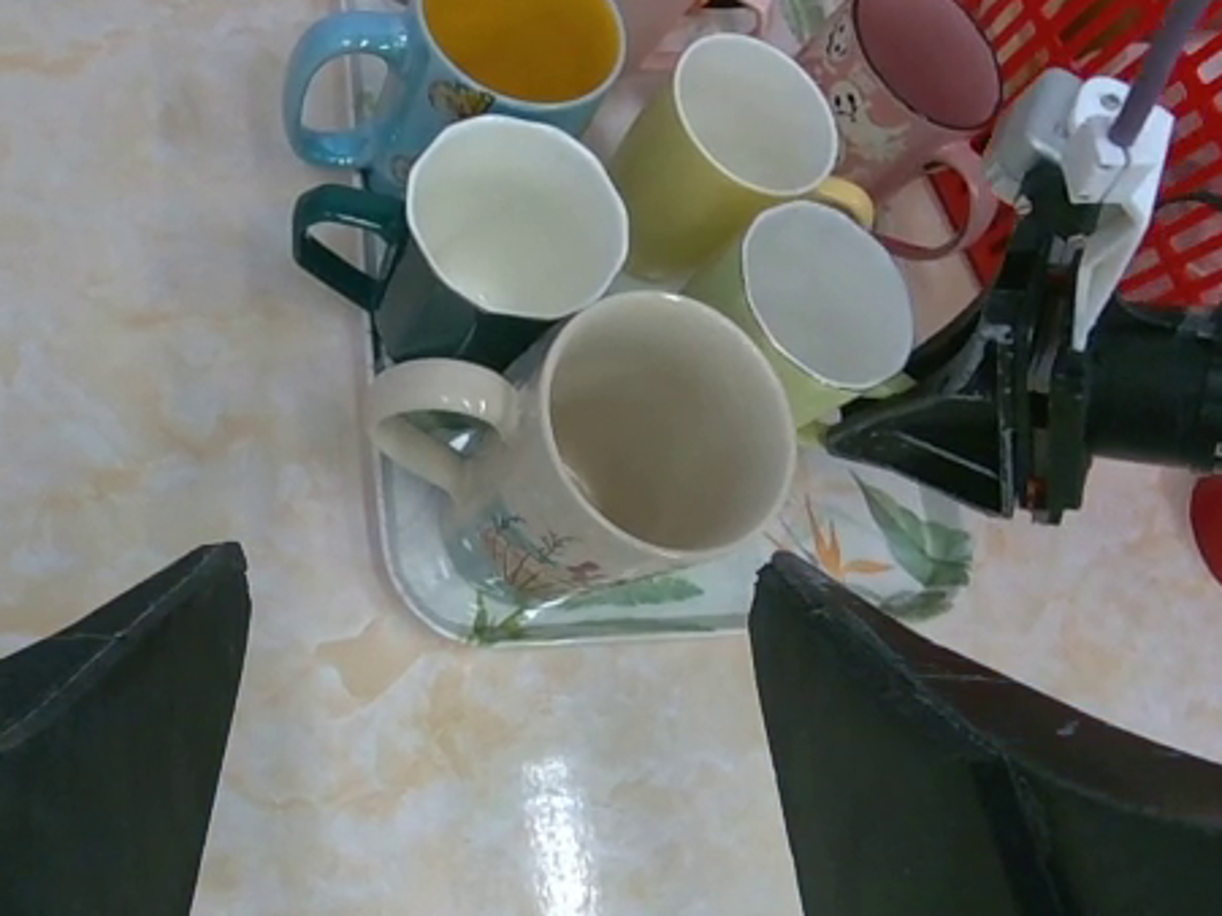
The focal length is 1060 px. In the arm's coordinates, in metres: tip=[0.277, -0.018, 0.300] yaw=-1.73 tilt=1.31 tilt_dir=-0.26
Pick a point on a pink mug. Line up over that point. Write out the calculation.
Pink mug: pixel (900, 63)
Where the gripper would land: (247, 787)
Error right in the picture ≈ 0.245 m
Error up in the picture ≈ 0.306 m
Picture right, in the arm's axes = (cos(yaw), sin(yaw)) = (cos(-1.73), sin(-1.73)) = (-0.159, -0.987)
Picture up, in the arm's axes = (-sin(yaw), cos(yaw)) = (0.987, -0.159)
Move = error right · picture right + error up · picture up = 0.245 · (-0.159, -0.987) + 0.306 · (0.987, -0.159) = (0.263, -0.290) m
New position = tip + move = (0.277, -0.018) + (0.263, -0.290) = (0.540, -0.308) m
Length of the move = √(0.263² + (-0.290)²) = 0.391 m
Lined up already (within 0.02 m)? 0.391 ≥ 0.02, so no
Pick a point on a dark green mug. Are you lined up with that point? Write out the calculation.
Dark green mug: pixel (505, 239)
Where the gripper would land: (247, 787)
Error right in the picture ≈ 0.064 m
Error up in the picture ≈ 0.186 m
Picture right, in the arm's axes = (cos(yaw), sin(yaw)) = (cos(-1.73), sin(-1.73)) = (-0.159, -0.987)
Picture up, in the arm's axes = (-sin(yaw), cos(yaw)) = (0.987, -0.159)
Move = error right · picture right + error up · picture up = 0.064 · (-0.159, -0.987) + 0.186 · (0.987, -0.159) = (0.173, -0.093) m
New position = tip + move = (0.277, -0.018) + (0.173, -0.093) = (0.450, -0.111) m
Length of the move = √(0.173² + (-0.093)²) = 0.196 m
Lined up (within 0.02 m)? 0.196 ≥ 0.02, so no
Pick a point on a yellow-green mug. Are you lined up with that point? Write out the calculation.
Yellow-green mug: pixel (811, 285)
Where the gripper would land: (247, 787)
Error right in the picture ≈ 0.190 m
Error up in the picture ≈ 0.185 m
Picture right, in the arm's axes = (cos(yaw), sin(yaw)) = (cos(-1.73), sin(-1.73)) = (-0.159, -0.987)
Picture up, in the arm's axes = (-sin(yaw), cos(yaw)) = (0.987, -0.159)
Move = error right · picture right + error up · picture up = 0.190 · (-0.159, -0.987) + 0.185 · (0.987, -0.159) = (0.152, -0.217) m
New position = tip + move = (0.277, -0.018) + (0.152, -0.217) = (0.429, -0.235) m
Length of the move = √(0.152² + (-0.217)²) = 0.265 m
Lined up (within 0.02 m)? 0.265 ≥ 0.02, so no
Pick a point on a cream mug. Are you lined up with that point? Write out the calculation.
Cream mug: pixel (638, 456)
Where the gripper would land: (247, 787)
Error right in the picture ≈ 0.135 m
Error up in the picture ≈ 0.125 m
Picture right, in the arm's axes = (cos(yaw), sin(yaw)) = (cos(-1.73), sin(-1.73)) = (-0.159, -0.987)
Picture up, in the arm's axes = (-sin(yaw), cos(yaw)) = (0.987, -0.159)
Move = error right · picture right + error up · picture up = 0.135 · (-0.159, -0.987) + 0.125 · (0.987, -0.159) = (0.102, -0.153) m
New position = tip + move = (0.277, -0.018) + (0.102, -0.153) = (0.379, -0.171) m
Length of the move = √(0.102² + (-0.153)²) = 0.184 m
Lined up (within 0.02 m)? 0.184 ≥ 0.02, so no
